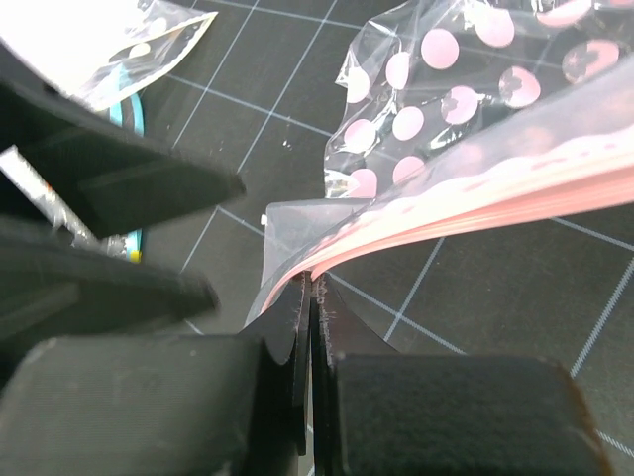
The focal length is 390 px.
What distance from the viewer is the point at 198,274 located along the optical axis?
0.375 meters

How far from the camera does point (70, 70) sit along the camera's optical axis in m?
0.505

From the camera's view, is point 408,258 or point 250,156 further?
point 250,156

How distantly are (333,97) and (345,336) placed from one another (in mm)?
313

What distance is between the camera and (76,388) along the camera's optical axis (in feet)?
0.103

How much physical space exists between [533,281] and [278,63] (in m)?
0.312

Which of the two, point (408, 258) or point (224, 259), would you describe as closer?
point (408, 258)

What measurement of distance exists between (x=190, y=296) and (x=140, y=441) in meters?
0.086

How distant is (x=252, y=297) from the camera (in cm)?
34.3

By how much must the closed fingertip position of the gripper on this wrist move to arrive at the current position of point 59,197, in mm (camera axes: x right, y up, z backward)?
(-106, 35, -13)

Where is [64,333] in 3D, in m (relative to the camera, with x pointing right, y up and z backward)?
(-0.073, -0.028, -0.111)

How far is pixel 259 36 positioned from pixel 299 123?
0.437ft

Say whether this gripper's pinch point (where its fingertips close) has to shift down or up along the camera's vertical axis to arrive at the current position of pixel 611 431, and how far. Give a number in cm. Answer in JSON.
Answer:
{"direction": "down", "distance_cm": 9.2}

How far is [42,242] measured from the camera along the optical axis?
0.101m

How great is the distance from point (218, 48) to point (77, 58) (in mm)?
220

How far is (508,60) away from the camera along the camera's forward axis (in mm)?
283

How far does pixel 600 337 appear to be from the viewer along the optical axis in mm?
231

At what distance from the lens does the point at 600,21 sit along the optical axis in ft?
0.845

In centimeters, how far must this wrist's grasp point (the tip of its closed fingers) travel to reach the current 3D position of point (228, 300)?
22.1

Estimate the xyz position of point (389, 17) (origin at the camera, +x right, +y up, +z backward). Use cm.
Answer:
(6.3, 19.4, -33.9)

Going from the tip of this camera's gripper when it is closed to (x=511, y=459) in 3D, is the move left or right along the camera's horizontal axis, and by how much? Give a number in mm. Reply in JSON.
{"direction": "right", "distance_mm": 17}

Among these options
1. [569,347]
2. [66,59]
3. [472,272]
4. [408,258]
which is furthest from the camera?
[66,59]

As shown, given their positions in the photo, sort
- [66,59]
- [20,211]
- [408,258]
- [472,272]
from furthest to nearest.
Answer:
[66,59]
[408,258]
[472,272]
[20,211]

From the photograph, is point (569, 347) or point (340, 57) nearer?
point (569, 347)

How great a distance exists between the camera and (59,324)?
10.8 centimetres

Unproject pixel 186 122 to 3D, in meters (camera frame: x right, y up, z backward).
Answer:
(-0.149, 0.130, -0.437)

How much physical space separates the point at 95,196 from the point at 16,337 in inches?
2.79
